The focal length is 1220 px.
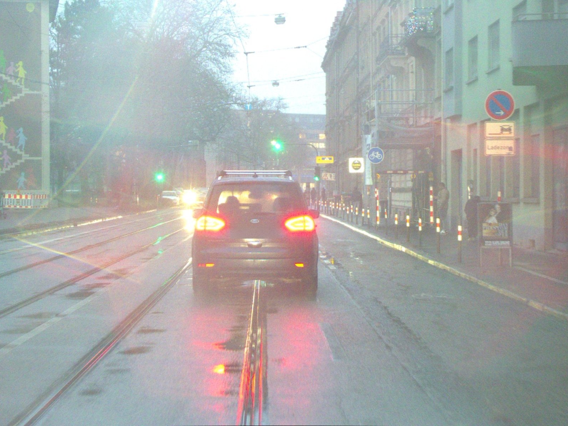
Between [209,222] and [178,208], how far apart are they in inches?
18.4

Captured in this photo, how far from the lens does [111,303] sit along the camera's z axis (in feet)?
54.2

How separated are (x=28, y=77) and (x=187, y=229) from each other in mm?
63743

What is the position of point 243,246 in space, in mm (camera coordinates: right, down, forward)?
(-555, 460, 16661)

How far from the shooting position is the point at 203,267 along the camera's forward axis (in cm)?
1671

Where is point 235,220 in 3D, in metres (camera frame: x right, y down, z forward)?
(-0.66, 0.10, 16.70)

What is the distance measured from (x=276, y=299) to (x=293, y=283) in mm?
343

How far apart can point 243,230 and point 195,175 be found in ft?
3.28

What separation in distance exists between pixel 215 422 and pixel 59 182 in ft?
236

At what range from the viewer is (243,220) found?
1671 cm

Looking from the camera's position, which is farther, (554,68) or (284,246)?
(554,68)

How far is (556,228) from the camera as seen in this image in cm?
2864

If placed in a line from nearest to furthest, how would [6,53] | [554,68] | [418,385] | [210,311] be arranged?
[418,385], [210,311], [554,68], [6,53]

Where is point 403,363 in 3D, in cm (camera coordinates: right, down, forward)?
(108, 135, 1098)

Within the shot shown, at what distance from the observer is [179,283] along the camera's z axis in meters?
16.7

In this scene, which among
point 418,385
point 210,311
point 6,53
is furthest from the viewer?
point 6,53

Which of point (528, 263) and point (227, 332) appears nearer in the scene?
point (227, 332)

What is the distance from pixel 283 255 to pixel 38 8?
64.7 meters

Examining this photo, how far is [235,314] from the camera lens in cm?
1676

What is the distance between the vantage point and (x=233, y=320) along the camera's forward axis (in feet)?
54.4

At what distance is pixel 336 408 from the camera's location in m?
8.46

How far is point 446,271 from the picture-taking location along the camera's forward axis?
24144mm

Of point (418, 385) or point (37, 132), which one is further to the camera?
point (37, 132)
